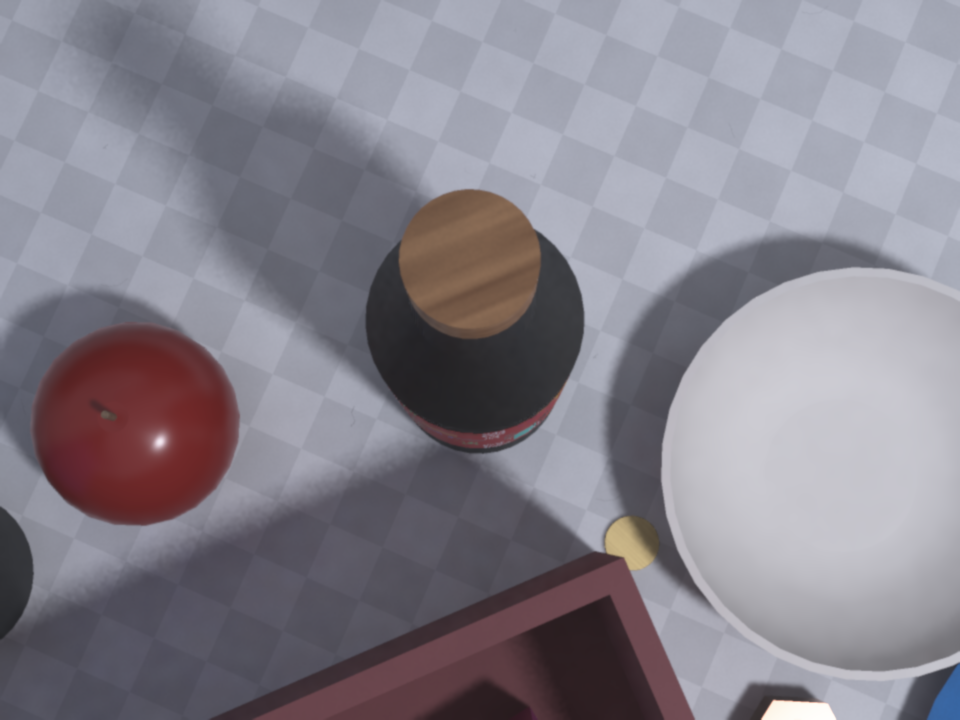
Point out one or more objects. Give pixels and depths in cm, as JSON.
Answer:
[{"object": "bowl", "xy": [827, 473], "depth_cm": 53.8}, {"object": "bottle", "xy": [475, 322], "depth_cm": 31.6}]

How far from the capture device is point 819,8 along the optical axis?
22.11 inches

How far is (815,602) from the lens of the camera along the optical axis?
20.70 inches

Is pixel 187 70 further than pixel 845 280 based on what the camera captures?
Yes

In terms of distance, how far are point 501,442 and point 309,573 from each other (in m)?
0.10

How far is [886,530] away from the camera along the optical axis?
1.758 ft

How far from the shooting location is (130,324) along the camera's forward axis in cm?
50.7

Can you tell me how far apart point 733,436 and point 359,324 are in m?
0.14

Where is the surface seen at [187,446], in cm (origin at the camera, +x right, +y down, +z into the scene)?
(-9.5, 2.8, 48.9)

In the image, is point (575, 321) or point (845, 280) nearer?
point (575, 321)

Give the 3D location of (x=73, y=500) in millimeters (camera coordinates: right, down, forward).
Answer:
(-134, 46, 497)

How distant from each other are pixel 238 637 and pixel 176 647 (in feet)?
0.07

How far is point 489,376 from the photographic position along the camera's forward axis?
37.8 cm

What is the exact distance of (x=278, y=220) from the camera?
554 mm

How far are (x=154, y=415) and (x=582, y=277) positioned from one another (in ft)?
0.54

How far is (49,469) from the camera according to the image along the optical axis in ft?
1.62

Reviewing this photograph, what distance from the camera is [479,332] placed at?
32.4cm

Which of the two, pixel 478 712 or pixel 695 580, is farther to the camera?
pixel 478 712
